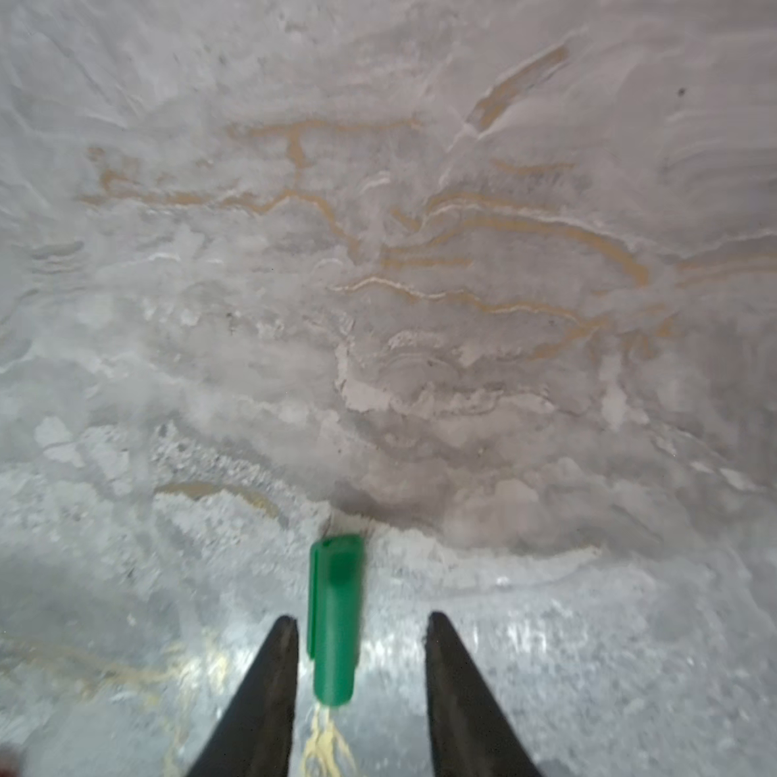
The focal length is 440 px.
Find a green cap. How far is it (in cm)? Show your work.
Location: (337, 616)
Edges: (330, 708), (338, 535)
Apparent size = sqrt((338 - 330)^2 + (708 - 535)^2) = 173 px
Actual size ≈ 4.3 cm
Distance = focal length * actual size / apparent size = 440 * 4.3 / 173 = 10.9 cm
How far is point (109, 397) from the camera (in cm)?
12.6
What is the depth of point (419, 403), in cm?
11.2
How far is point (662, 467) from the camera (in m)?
0.105
